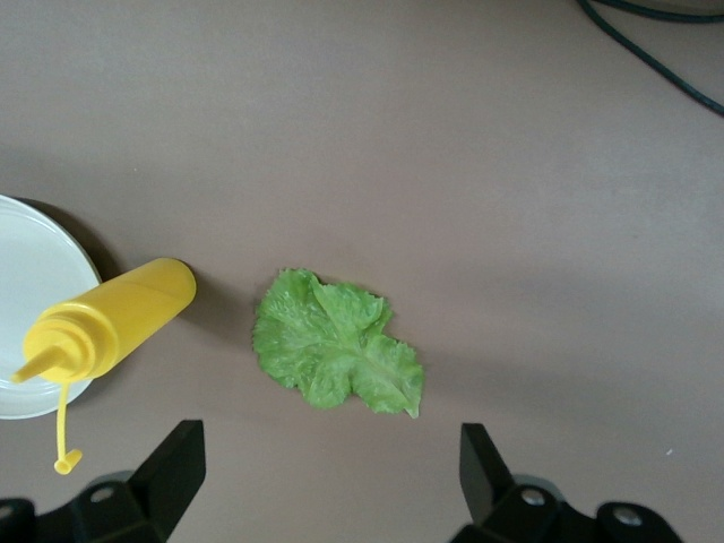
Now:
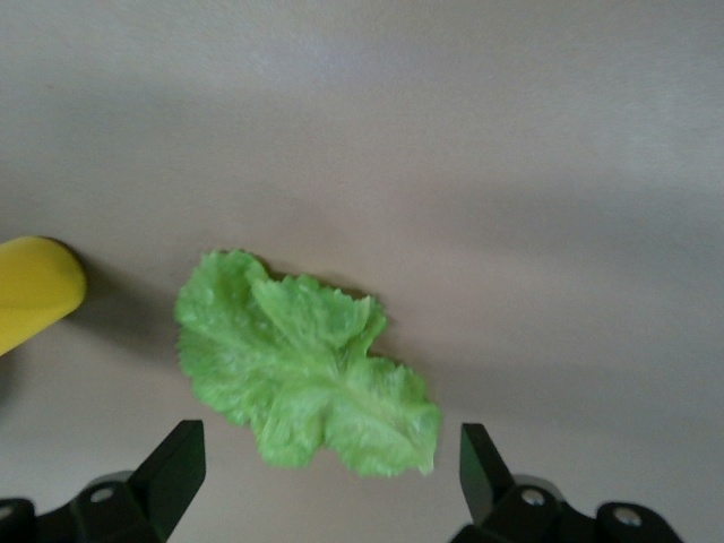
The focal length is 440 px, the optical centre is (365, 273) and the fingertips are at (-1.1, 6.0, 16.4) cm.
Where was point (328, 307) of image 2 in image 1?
[361, 301]
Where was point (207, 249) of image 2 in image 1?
[282, 267]
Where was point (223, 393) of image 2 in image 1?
[283, 363]
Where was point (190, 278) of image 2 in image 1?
[272, 285]
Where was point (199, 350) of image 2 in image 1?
[269, 334]
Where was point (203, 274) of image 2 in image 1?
[281, 282]
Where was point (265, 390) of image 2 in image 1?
[310, 362]
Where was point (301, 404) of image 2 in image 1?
[339, 365]
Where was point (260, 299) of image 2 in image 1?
[319, 297]
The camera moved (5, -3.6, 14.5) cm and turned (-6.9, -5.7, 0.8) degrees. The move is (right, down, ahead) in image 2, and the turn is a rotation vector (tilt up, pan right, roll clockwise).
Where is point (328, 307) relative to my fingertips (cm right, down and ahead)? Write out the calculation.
Same point in image 1: (361, 301)
Lens distortion: small
Corrected for the turn = (361, 301) rotated by (6.9, 5.7, -0.8) degrees = (405, 248)
Disparity in x = 405 - 328 = 77 px
Pixels from centre = 405 - 365 = 40 px
Depth = (focal length · move right - pixels from centre · move ahead) / disparity = (440 · 5 - 40 · 14.5) / 77 = (2200 - 580) / 77 = 1620 / 77 = 21.0 cm
Right of the camera = (x - centre x) · depth / focal length = (328 - 365) · 21.0 / 440 = -1.8 cm
Down from the camera = (y - centre y) · depth / focal length = (307 - 273) · 21.0 / 440 = 1.6 cm
Offset = (right, down, depth) - fingertips = (-1.8, 1.6, 21.0) - (-1.1, 6.0, 16.4) = (-0.7, -4.4, 4.6) cm
Would the fingertips close on that exact spot? no
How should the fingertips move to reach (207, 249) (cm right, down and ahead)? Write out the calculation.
Same point in image 1: (282, 267)
Lens distortion: small
Corrected for the turn = (282, 267) rotated by (6.9, 5.7, -0.8) degrees = (326, 215)
Disparity in x = 326 - 207 = 119 px
Pixels from centre = 326 - 365 = -39 px
Depth = (focal length · move right - pixels from centre · move ahead) / disparity = (440 · 5 - (-39) · 14.5) / 119 = (2200 - (-565.5)) / 119 = 2765.5 / 119 = 23.2 cm
Right of the camera = (x - centre x) · depth / focal length = (207 - 365) · 23.2 / 440 = -8.3 cm
Down from the camera = (y - centre y) · depth / focal length = (249 - 273) · 23.2 / 440 = -1.3 cm
Offset = (right, down, depth) - fingertips = (-8.3, -1.3, 23.2) - (-1.1, 6.0, 16.4) = (-7.2, -7.3, 6.8) cm
Would the fingertips close on that exact spot? no
